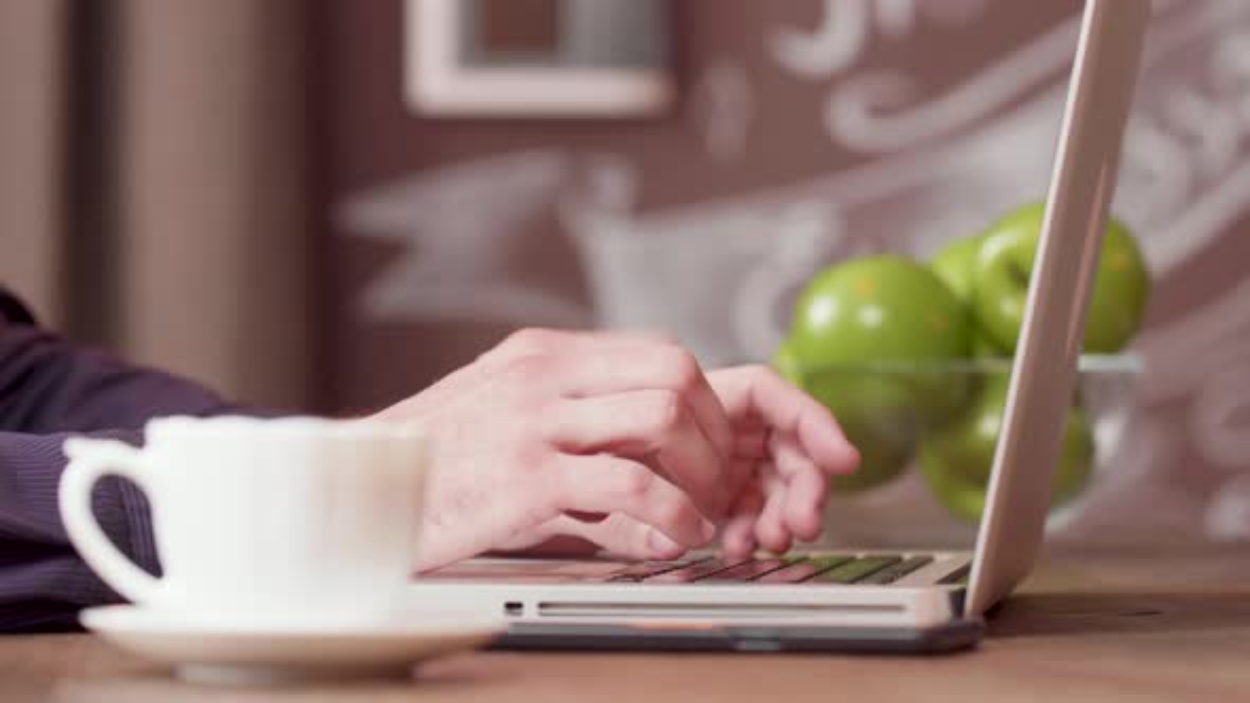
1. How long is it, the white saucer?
~12.1 cm
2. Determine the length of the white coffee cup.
~10.5 cm
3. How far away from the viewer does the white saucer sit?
~84.0 cm
